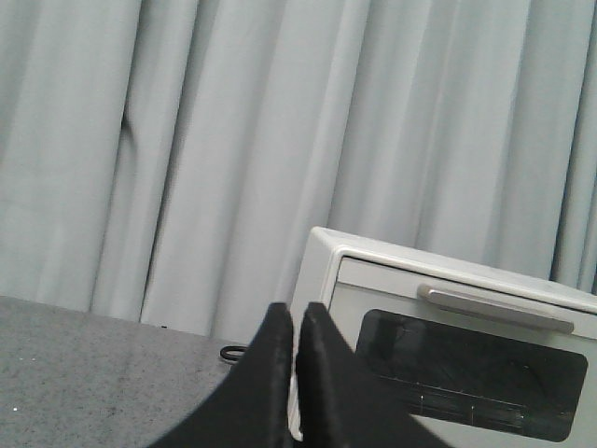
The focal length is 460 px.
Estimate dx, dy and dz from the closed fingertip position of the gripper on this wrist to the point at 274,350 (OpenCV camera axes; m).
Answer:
(-0.004, -0.006, -0.030)

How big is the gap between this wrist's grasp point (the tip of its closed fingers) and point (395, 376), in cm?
34.3

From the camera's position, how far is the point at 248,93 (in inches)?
26.94

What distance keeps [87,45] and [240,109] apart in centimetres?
22.9

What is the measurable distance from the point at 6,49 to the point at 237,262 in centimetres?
43.8

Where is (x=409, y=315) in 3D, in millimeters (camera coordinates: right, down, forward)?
(101, 101, 419)

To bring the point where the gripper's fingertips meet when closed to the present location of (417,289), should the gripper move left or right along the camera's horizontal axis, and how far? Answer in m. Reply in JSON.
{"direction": "right", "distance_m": 0.107}

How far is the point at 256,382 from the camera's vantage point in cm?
7.6

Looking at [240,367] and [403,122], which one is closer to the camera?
[240,367]

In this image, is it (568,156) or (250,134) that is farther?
(568,156)

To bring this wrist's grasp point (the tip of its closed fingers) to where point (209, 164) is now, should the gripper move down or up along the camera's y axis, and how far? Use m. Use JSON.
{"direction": "up", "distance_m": 0.092}

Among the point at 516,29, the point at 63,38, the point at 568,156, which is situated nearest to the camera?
the point at 63,38

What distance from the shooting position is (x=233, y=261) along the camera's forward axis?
2.309 feet

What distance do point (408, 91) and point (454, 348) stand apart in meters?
0.42

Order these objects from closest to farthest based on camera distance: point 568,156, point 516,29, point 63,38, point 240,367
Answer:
point 240,367 < point 63,38 < point 516,29 < point 568,156

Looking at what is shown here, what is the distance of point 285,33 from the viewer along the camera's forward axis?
0.69 meters

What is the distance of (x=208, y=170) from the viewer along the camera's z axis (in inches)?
26.61

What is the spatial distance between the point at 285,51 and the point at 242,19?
0.08m

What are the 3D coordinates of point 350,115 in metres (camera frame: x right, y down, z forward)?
(0.081, -0.142, 0.726)

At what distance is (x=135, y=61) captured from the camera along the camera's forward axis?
673 mm

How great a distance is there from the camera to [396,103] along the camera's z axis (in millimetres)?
720

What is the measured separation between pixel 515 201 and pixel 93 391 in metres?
0.66

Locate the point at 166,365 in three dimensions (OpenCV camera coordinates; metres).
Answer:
(-0.160, 0.193, 0.559)

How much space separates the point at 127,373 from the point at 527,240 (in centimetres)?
63.2

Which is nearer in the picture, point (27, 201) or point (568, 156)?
point (27, 201)

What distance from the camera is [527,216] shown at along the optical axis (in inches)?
29.95

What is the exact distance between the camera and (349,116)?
2.385 feet
